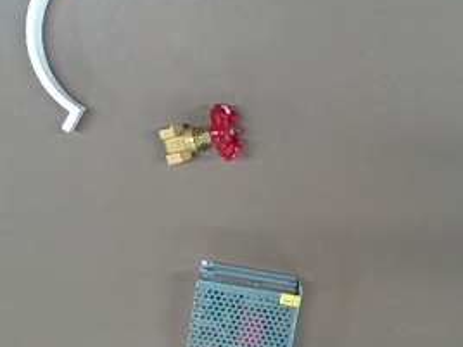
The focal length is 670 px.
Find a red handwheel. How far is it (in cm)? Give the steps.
Pixel: (227, 128)
Endpoints: (226, 104), (226, 159)
Size in the image = 159 − 104 = 55 px
Real size ≈ 5.0 cm
Depth = focal length × real size ÷ size in the image = 670 × 5.0 ÷ 55 = 60.9 cm
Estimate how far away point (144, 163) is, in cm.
64.6
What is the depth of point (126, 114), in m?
0.637
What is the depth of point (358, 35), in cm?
61.2
